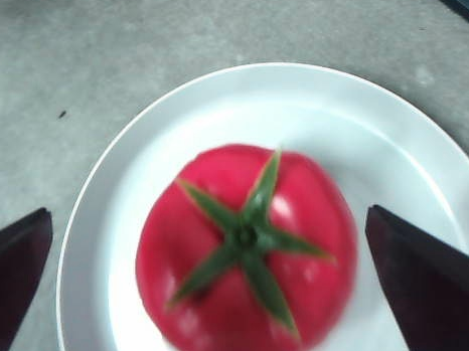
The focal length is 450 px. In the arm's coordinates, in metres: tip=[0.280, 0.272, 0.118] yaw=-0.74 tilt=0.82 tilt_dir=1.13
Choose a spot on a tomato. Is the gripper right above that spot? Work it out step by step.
Tomato: at (247, 251)
Going straight down, the gripper lands at: (233, 233)
Error right in the image: about 0.003 m
Error up in the image: about -0.005 m
Image right, in the arm's axes = (cos(yaw), sin(yaw)) = (cos(-0.74), sin(-0.74)) = (0.738, -0.674)
Image up, in the arm's axes = (-sin(yaw), cos(yaw)) = (0.674, 0.738)
Move = error right * image right + error up * image up = 0.003 * (0.738, -0.674) + (-0.005) * (0.674, 0.738) = (-0.001, -0.006) m
New position = tip + move = (0.280, 0.272) + (-0.001, -0.006) = (0.279, 0.266) m
Length of the move = sqrt((-0.001)^2 + (-0.006)^2) = 0.006 m
Lined up (within 0.02 m)? 0.006 < 0.02, so yes
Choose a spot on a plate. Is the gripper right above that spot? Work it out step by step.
Plate: at (385, 153)
Going straight down, the gripper lands at: (233, 233)
Error right in the image: about 0.054 m
Error up in the image: about 0.041 m
Image right, in the arm's axes = (cos(yaw), sin(yaw)) = (cos(-0.74), sin(-0.74)) = (0.738, -0.674)
Image up, in the arm's axes = (-sin(yaw), cos(yaw)) = (0.674, 0.738)
Move = error right * image right + error up * image up = 0.054 * (0.738, -0.674) + 0.041 * (0.674, 0.738) = (0.067, -0.006) m
New position = tip + move = (0.280, 0.272) + (0.067, -0.006) = (0.347, 0.266) m
Length of the move = sqrt(0.067^2 + (-0.006)^2) = 0.067 m
Lined up (within 0.02 m)? 0.067 >= 0.02, so no
